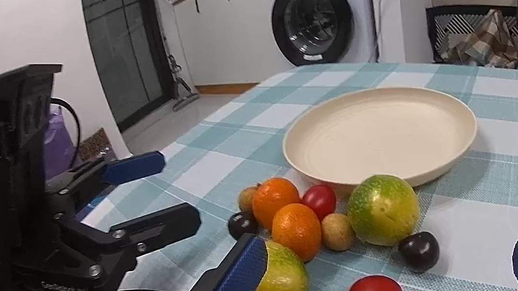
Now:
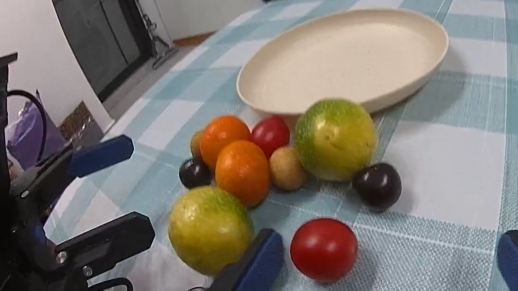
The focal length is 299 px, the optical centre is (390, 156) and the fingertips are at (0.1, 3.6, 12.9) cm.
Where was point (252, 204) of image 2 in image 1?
[305, 260]
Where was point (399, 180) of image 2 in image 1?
[438, 247]
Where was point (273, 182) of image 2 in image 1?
[325, 243]
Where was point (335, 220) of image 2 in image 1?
[386, 278]
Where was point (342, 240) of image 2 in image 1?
out of view
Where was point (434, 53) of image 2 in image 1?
[464, 135]
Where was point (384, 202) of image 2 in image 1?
[425, 264]
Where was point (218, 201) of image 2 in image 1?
[283, 256]
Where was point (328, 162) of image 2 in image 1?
[381, 230]
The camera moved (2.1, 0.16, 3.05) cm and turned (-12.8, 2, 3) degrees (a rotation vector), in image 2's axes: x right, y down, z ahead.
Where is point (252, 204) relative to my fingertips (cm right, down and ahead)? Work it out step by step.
In image 1: (305, 260)
Lens distortion: too large to triangulate
Estimated depth ≈ 15.9 cm
Right of the camera ≈ -8.0 cm
Down from the camera ≈ 2.8 cm
Offset = (right, down, depth) − fingertips = (-8.0, 2.8, 15.9) − (0.1, 3.6, 12.9) = (-8.1, -0.8, 3.0) cm
Would closing now pinch that exact spot? no
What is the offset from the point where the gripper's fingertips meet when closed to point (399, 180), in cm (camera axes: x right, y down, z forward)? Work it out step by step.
In image 1: (438, 247)
Lens distortion: too large to triangulate
Estimated depth ≈ 15.8 cm
Right of the camera = (x − centre x) × depth / focal length = (399 − 390) × 15.8 / 299 = 0.5 cm
Down from the camera = (y − centre y) × depth / focal length = (180 − 156) × 15.8 / 299 = 1.3 cm
Offset = (right, down, depth) − fingertips = (0.5, 1.3, 15.8) − (0.1, 3.6, 12.9) = (0.4, -2.3, 2.9) cm
Would closing now pinch that exact spot? no
